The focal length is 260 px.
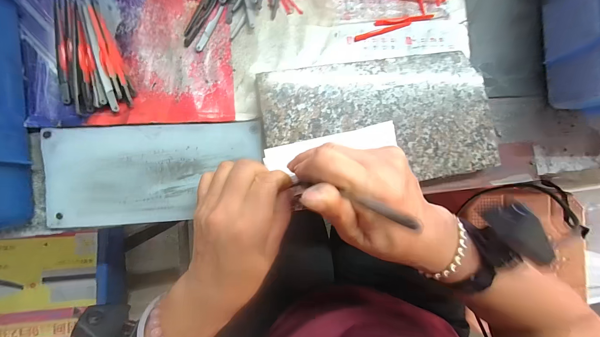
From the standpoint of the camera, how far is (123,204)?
0.805 feet

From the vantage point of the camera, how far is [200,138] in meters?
0.257

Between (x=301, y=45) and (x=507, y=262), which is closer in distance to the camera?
(x=507, y=262)

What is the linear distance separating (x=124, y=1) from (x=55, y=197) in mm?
201

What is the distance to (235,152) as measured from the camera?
260mm

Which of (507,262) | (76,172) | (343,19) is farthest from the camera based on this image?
(343,19)

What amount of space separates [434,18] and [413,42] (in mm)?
40

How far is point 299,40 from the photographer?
282mm

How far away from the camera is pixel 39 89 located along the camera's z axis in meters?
0.243

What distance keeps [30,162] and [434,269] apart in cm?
36.8

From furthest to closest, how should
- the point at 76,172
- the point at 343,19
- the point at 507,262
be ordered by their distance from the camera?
1. the point at 343,19
2. the point at 76,172
3. the point at 507,262

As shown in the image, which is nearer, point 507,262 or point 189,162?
point 507,262

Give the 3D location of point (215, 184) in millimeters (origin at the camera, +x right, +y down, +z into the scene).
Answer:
(-68, 13, 207)

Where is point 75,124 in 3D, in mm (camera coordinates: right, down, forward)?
(-215, -42, 247)

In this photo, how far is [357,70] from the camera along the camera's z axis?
26.4 centimetres

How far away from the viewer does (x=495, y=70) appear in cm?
31.4

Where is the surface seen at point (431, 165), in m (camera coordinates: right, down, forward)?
(0.135, -0.003, 0.266)

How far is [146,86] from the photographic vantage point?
0.257 m

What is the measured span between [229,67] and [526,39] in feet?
1.177

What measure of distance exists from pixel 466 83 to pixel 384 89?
0.305 feet

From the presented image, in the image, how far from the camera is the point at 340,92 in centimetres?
25.9

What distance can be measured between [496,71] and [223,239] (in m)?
0.363
